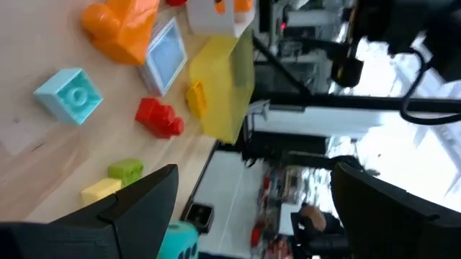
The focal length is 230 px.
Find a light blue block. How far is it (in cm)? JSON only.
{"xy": [69, 96], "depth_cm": 17.4}
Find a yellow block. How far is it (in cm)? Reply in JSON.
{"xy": [108, 185], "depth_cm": 22.5}
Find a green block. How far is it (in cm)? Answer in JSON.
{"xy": [125, 169], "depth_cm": 24.5}
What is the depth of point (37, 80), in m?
0.171
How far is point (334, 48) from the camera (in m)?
0.328
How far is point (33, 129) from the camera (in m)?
0.171
